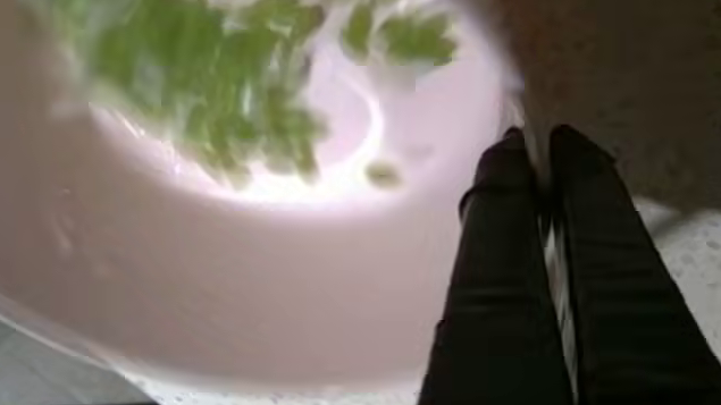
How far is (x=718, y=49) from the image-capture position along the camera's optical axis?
0.437ft

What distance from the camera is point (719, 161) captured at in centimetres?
14.4

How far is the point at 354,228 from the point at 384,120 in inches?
1.37

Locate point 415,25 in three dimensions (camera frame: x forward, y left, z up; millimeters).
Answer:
(155, -12, 38)

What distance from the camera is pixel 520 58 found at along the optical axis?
15.0cm

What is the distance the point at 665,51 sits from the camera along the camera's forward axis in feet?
0.45

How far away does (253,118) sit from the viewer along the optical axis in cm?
18.2

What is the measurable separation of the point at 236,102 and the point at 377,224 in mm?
45

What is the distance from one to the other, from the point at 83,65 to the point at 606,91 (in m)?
0.13

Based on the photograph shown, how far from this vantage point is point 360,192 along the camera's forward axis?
0.613 ft

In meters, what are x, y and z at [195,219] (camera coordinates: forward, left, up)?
(0.205, 0.043, -0.004)

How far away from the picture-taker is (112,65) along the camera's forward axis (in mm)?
189

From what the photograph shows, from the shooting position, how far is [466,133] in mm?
166

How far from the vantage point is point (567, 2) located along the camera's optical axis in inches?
5.53

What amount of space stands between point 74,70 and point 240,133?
0.04 meters

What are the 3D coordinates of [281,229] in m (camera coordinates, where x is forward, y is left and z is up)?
(0.202, 0.021, -0.007)
